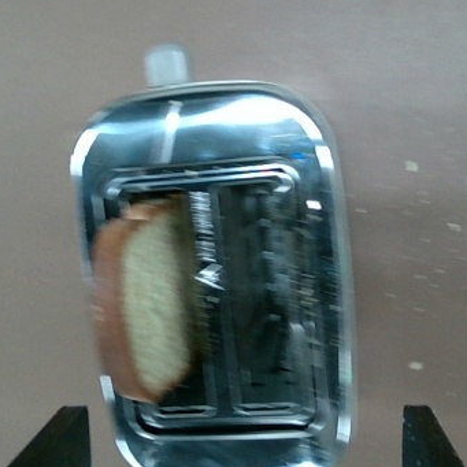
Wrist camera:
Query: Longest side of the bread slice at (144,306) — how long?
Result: around 106 millimetres
